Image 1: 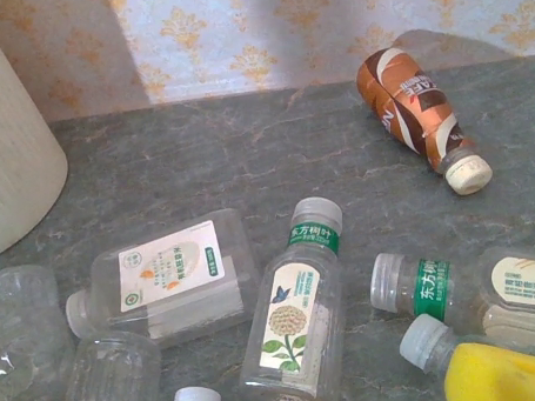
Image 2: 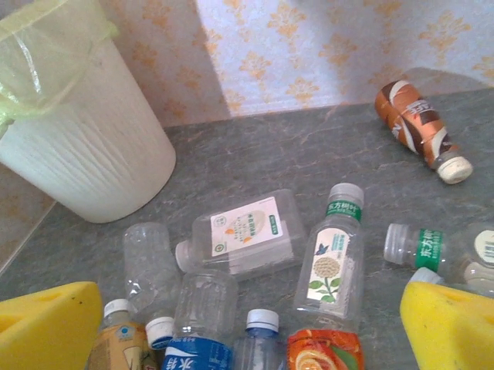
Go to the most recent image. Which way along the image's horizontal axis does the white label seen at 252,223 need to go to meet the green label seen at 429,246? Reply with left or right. right
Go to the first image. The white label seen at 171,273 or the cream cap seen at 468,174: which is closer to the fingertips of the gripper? the white label
